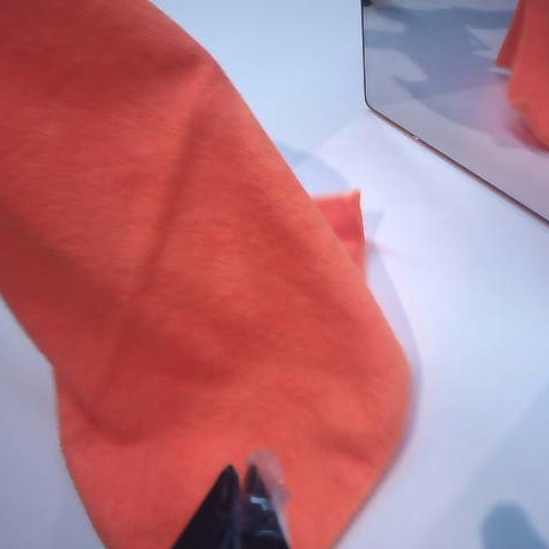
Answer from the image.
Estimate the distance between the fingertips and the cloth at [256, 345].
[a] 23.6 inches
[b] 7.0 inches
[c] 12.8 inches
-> b
